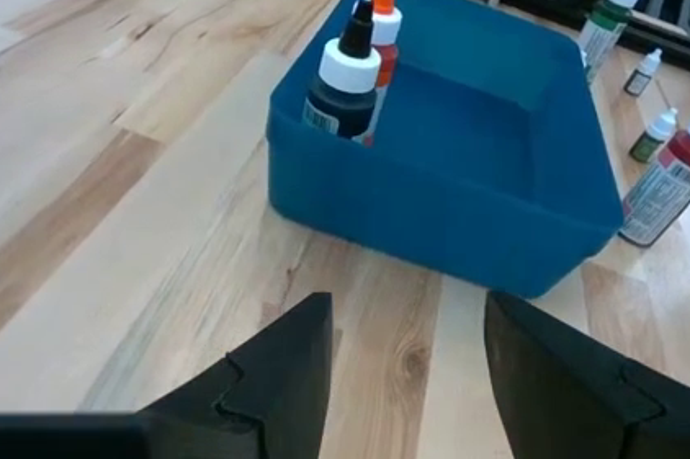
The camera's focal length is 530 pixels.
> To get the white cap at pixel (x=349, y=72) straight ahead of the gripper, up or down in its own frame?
up
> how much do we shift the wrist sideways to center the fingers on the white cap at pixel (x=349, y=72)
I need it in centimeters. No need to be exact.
2 cm to the left
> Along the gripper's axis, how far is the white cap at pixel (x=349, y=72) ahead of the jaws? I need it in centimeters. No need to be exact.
15 cm
